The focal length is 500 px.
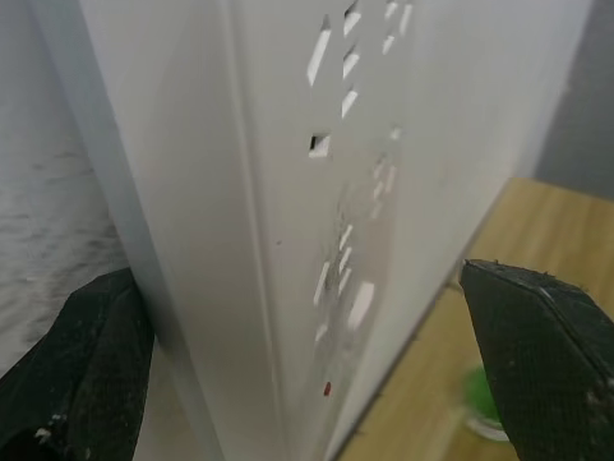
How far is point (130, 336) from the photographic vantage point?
2.96 inches

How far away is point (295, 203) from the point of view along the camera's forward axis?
86 millimetres

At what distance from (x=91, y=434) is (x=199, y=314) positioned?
0.024 meters

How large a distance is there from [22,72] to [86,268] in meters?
0.037

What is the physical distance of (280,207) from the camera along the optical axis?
0.267 feet

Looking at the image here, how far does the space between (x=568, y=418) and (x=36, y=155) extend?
0.278 feet

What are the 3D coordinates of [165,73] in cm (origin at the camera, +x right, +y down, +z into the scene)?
(-1.7, -1.8, 5.9)

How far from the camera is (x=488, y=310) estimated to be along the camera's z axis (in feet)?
0.295

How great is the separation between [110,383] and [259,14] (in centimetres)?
5.3

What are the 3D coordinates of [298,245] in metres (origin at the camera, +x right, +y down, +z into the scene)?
(-0.002, 0.003, 0.091)

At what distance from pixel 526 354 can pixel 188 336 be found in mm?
52

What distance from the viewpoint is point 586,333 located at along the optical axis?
2.72 inches

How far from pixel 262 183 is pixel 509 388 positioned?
50 millimetres

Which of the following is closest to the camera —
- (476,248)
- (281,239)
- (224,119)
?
(224,119)

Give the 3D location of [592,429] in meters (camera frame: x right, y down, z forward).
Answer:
(0.034, 0.024, 0.064)

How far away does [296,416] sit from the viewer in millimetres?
105

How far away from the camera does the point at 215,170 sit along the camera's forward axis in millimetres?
66

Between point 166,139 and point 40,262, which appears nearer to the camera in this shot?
point 166,139

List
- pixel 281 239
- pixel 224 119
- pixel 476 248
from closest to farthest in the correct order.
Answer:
pixel 224 119 → pixel 281 239 → pixel 476 248

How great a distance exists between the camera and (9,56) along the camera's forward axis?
0.225ft

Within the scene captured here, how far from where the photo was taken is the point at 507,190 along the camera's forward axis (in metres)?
0.569

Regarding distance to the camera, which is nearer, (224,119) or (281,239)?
(224,119)
